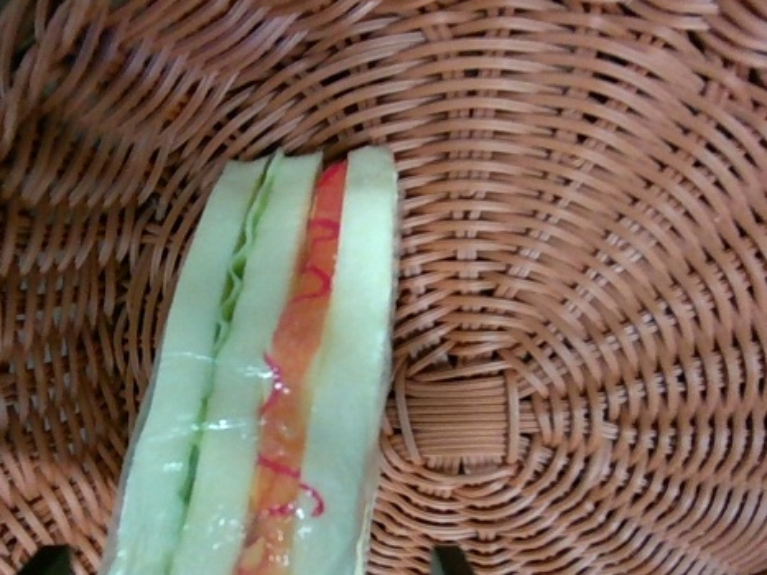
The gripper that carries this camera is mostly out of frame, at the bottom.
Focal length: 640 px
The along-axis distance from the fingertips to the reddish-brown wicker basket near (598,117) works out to 1.0 cm.
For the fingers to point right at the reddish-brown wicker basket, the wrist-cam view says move up.
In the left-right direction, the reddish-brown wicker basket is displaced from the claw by 8.4 cm to the right.
